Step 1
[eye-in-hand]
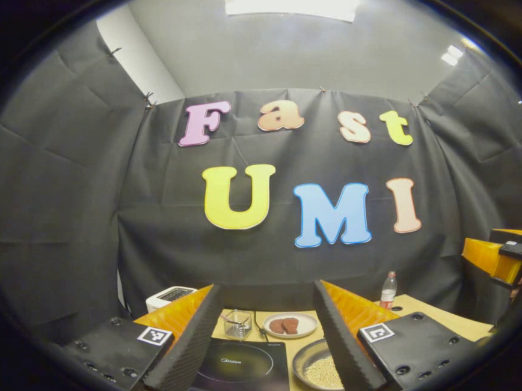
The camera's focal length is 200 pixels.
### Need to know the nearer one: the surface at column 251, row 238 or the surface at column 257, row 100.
Closer: the surface at column 251, row 238

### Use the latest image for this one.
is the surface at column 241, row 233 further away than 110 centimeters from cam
No.

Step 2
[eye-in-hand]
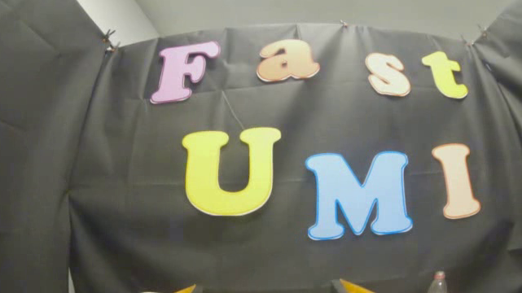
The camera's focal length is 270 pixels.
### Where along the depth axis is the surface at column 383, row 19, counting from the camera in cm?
Approximately 213.9 centimeters.

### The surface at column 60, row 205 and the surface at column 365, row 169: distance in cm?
That's roughly 113.7 centimeters.

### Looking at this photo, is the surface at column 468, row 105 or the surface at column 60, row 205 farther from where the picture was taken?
It would be the surface at column 468, row 105.

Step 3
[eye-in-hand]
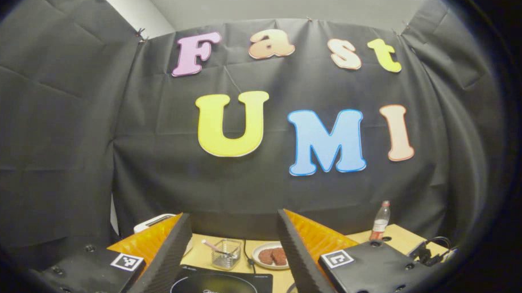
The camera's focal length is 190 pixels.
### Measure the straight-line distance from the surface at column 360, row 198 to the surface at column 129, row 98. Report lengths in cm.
They're about 136.2 centimeters apart.

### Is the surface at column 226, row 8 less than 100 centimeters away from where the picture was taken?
No.

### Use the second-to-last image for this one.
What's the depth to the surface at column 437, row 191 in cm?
The surface at column 437, row 191 sits about 78.5 centimeters away.

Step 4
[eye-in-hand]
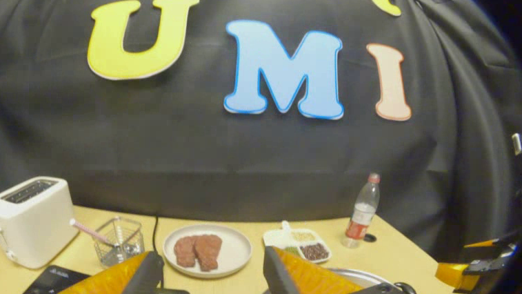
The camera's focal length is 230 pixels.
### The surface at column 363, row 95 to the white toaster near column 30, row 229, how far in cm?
About 97.9 centimeters.

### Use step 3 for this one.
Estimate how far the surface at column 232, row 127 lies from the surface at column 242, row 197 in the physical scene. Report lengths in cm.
~36.0 centimeters

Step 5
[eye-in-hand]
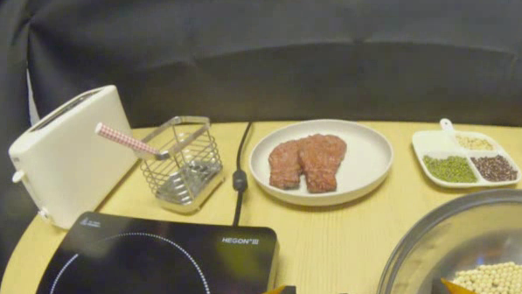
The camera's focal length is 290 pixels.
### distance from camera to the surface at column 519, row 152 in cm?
It's about 32.3 centimeters away.

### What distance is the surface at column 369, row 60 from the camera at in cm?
It's about 45.0 centimeters away.

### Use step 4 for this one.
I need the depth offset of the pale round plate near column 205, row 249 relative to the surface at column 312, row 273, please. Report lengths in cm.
Approximately 33.6 centimeters.

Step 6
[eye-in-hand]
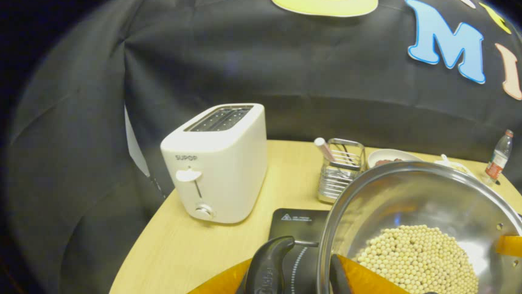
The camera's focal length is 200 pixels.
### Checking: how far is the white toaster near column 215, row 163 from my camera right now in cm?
Estimated at 25.6 centimeters.

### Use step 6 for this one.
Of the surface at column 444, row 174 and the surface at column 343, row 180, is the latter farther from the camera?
Yes.

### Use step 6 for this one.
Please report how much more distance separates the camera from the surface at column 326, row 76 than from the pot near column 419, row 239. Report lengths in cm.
Close to 32.5 centimeters.

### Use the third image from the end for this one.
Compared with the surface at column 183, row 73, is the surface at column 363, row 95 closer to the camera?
No.

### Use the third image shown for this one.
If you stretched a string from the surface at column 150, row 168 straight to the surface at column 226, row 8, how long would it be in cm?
Best guess: 257.3 centimeters.

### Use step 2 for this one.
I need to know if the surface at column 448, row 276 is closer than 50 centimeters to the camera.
No.

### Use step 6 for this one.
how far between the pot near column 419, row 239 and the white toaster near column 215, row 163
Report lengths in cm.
approx 29.2 centimeters

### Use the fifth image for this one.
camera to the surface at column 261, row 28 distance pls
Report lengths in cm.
It's about 47.8 centimeters away.

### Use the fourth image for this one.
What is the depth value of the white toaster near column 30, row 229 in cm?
Looks like 21.2 centimeters.

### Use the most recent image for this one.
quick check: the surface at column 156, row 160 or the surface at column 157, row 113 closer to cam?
The nearer one is the surface at column 157, row 113.

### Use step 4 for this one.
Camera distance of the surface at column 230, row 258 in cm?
About 44.4 centimeters.

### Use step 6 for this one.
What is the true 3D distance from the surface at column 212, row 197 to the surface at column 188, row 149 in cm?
9.4 centimeters

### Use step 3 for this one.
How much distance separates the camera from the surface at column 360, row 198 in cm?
Somewhere near 72.5 centimeters.

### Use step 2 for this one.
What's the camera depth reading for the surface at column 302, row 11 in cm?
Roughly 231.9 centimeters.

